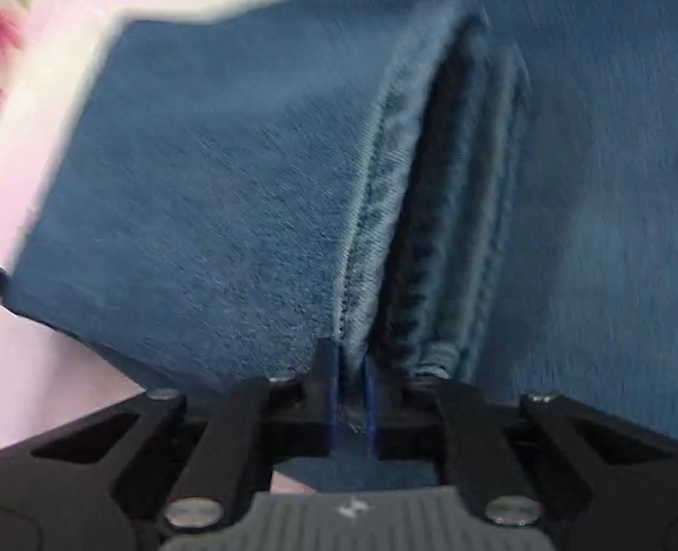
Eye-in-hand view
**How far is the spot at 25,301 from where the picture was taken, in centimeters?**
Looks like 27.6 cm.

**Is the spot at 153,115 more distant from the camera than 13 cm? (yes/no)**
Yes

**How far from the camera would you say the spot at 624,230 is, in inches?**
The depth is 7.2 in.

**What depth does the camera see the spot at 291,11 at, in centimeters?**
Roughly 27.5 cm from the viewpoint.

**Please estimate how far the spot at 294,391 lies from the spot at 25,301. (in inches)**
My estimate is 9.7 in.

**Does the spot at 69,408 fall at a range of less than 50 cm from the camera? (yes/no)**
Yes

